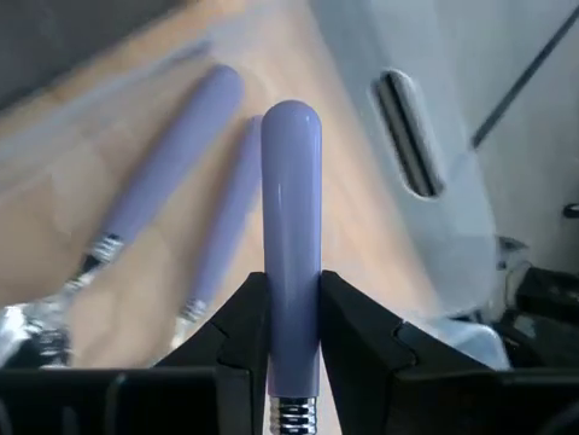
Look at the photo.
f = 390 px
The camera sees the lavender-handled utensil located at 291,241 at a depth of 9.6cm.
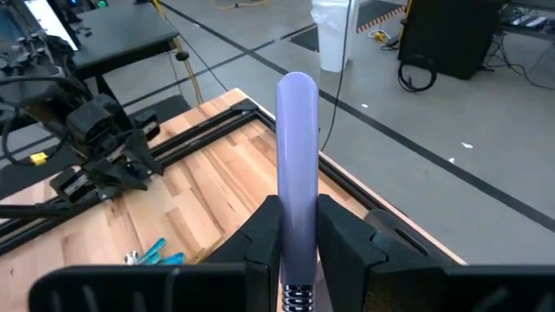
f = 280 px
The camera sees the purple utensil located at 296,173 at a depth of 9.8cm.
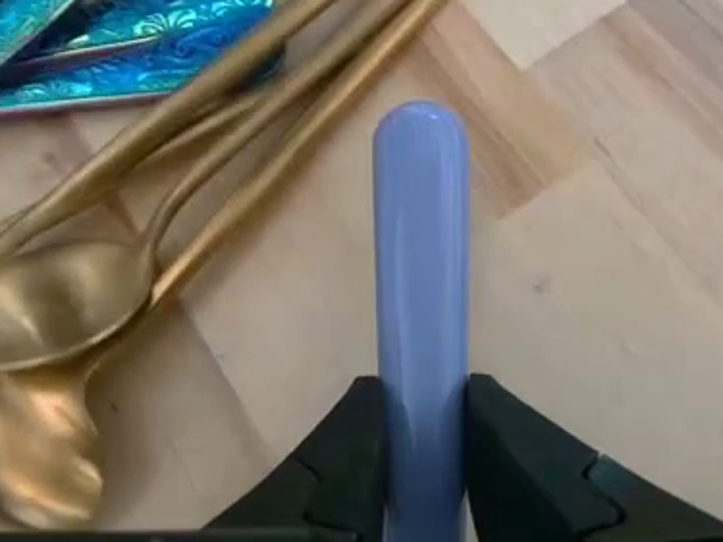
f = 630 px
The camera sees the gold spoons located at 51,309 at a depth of 12.6cm.
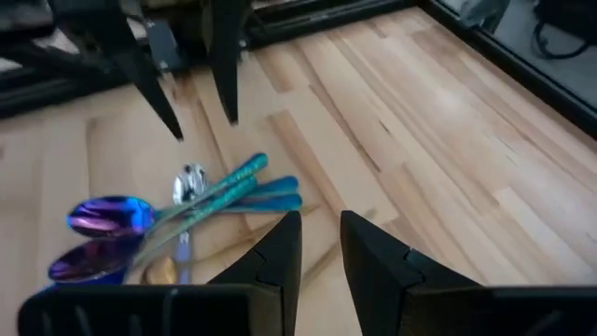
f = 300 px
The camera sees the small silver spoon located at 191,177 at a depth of 30.4cm.
